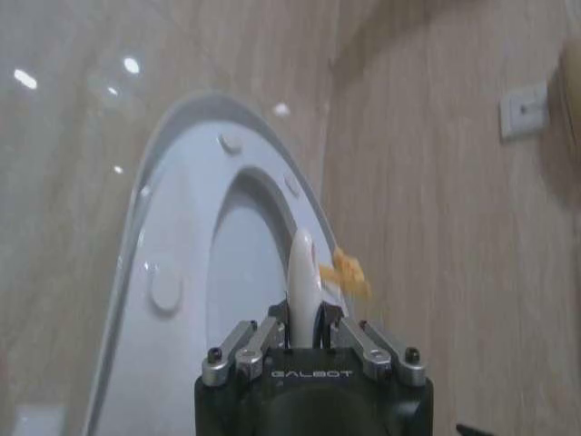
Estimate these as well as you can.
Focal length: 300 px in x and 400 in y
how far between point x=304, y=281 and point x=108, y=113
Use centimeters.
58.9 cm.

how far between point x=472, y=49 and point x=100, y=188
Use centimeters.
97.6 cm.

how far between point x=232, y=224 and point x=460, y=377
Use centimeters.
54.7 cm.

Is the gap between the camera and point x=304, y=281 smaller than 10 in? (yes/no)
Yes.

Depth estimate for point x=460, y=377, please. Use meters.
0.640 m.

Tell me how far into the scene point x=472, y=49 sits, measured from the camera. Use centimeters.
84.0 cm.

